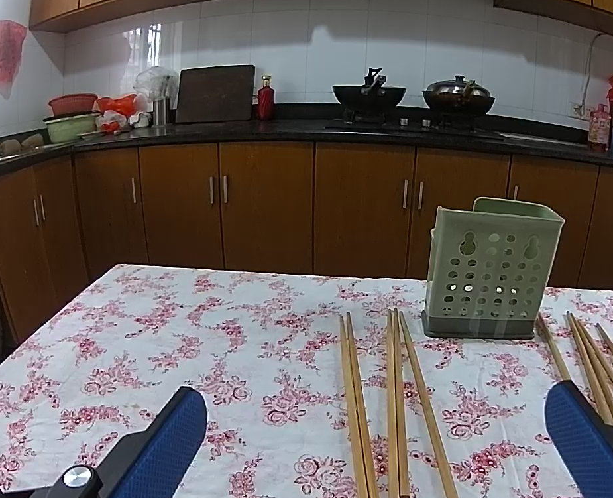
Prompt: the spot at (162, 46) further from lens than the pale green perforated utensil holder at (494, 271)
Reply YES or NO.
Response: YES

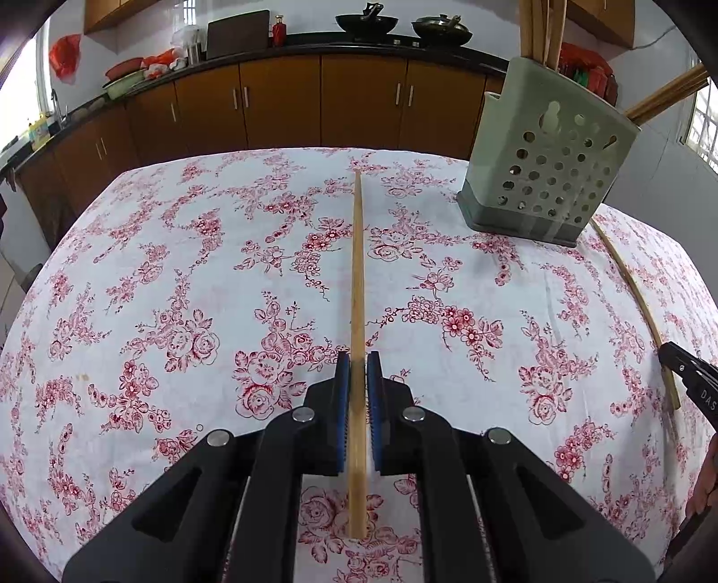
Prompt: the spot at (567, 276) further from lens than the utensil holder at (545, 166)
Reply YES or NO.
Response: YES

